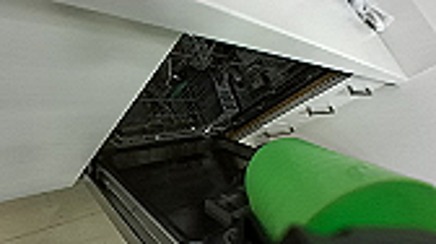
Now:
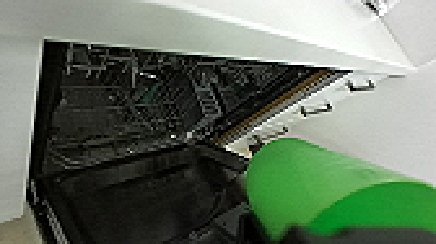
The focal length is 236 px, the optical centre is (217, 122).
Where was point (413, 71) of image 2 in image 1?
[406, 80]
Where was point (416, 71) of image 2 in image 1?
[408, 81]
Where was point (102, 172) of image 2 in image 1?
[139, 153]
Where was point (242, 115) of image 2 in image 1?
[256, 113]
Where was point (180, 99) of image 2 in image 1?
[202, 97]
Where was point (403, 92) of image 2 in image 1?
[397, 99]
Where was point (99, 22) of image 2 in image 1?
[226, 29]
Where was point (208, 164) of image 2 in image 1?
[225, 154]
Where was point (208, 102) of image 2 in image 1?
[228, 100]
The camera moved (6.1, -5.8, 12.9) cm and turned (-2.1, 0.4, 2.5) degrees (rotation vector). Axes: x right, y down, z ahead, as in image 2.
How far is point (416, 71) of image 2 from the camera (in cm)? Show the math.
In image 1: (408, 81)
Lens distortion: small
Without the rotation = (408, 81) rotated by (2.1, -0.4, -2.5) degrees = (405, 64)
Shift in x = 405 - 416 = -11 px
Pixels from centre = 405 - 217 = 188 px
Depth = (focal length * move right - pixels from centre * move ahead) / shift = (236 * 6.1 - 188 * 12.9) / (-11) = (1439.6 - 2425.2) / (-11) = -985.6 / (-11) = 89.6 cm
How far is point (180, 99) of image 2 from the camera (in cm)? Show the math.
In image 1: (202, 97)
Lens distortion: small
Without the rotation = (202, 97) rotated by (2.1, -0.4, -2.5) degrees = (199, 89)
Shift in x = 199 - 180 = 19 px
Pixels from centre = 199 - 217 = -18 px
Depth = (focal length * move right - pixels from centre * move ahead) / shift = (236 * 6.1 - (-18) * 12.9) / 19 = (1439.6 - (-232.2)) / 19 = 1671.8 / 19 = 88.0 cm
